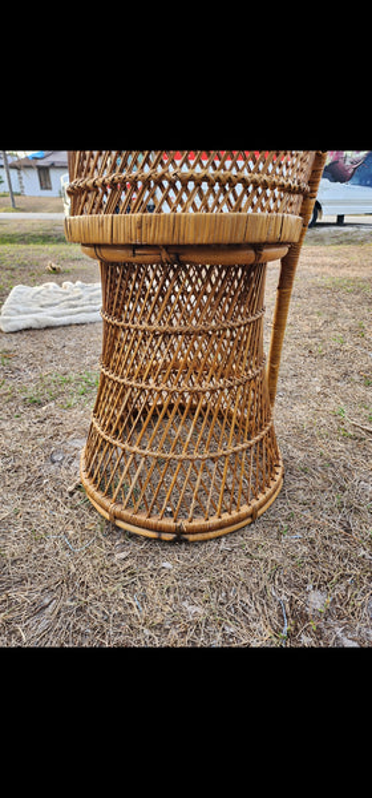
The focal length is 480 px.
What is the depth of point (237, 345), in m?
1.080
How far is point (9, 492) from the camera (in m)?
1.255
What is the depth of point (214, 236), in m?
0.858
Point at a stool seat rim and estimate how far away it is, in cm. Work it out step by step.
Location: (185, 229)
Endpoints: (65, 229), (302, 226)
Size in pixels = √((302 - 65)² + (229 - 226)²) = 237 px
True size ≈ 42.4 cm
Distance = focal length × true size / size in pixels = 480 × 42.4 / 237 = 85.9 cm
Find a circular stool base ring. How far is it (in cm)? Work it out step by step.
Location: (181, 527)
Endpoints: (96, 508), (261, 514)
Size in pixels = √((261 - 96)² + (514 - 508)²) = 165 px
True size ≈ 38.0 cm
Distance = focal length × true size / size in pixels = 480 × 38.0 / 165 = 110.5 cm
